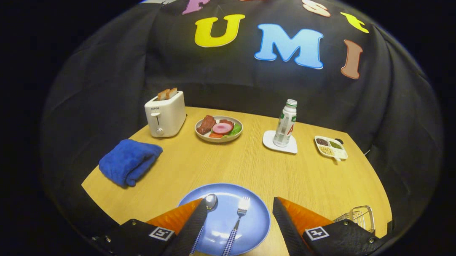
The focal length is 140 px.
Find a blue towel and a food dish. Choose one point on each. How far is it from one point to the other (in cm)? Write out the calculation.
Blue towel: at (126, 163), depth ≈ 27.1 cm
Food dish: at (214, 129), depth ≈ 55.4 cm
Difference in the image plane ≈ 23.7 cm
Depth difference = 55.4 − 27.1 = 28.3 cm
Distance = √(difference in the image plane² + depth difference²) = √(23.7² + 28.3²) = 36.9 cm
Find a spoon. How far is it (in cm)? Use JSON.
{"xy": [212, 201], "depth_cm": 27.8}
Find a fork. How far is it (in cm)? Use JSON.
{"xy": [244, 205], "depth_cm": 28.8}
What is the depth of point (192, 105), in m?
0.807
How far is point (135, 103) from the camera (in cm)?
74.7
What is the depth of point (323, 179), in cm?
38.3
